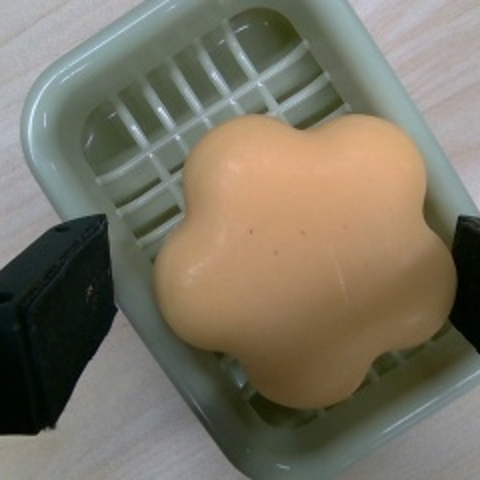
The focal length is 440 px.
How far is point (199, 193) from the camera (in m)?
0.09
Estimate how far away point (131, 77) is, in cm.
11.0
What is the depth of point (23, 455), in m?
0.14
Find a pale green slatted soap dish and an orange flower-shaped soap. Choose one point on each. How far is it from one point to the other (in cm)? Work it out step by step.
Pale green slatted soap dish: at (199, 63), depth ≈ 11.7 cm
Orange flower-shaped soap: at (305, 285), depth ≈ 8.8 cm
Gap across the image ≈ 6.2 cm
Depth gap = 11.7 - 8.8 = 2.9 cm
Distance = sqrt(gap across the image^2 + depth gap^2) = sqrt(6.2^2 + 2.9^2) = 6.8 cm
